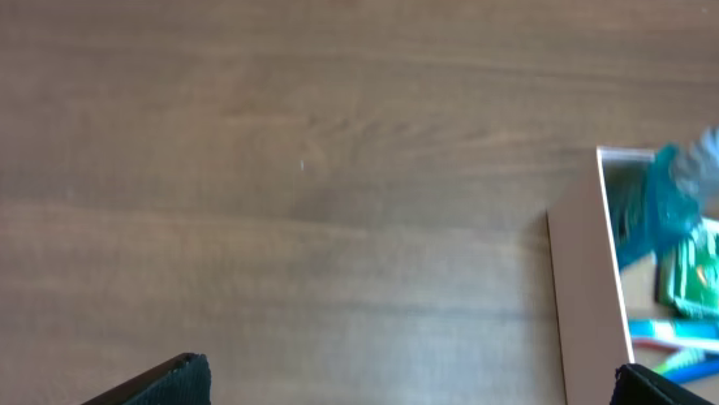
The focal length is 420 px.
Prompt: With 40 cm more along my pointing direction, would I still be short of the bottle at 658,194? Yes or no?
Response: No.

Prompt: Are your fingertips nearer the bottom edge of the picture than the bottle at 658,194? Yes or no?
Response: Yes.

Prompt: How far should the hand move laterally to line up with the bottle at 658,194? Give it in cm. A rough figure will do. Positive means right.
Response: +16

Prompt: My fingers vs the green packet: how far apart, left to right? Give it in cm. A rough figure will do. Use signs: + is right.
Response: +24

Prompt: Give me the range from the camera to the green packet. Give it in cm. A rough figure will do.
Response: 36

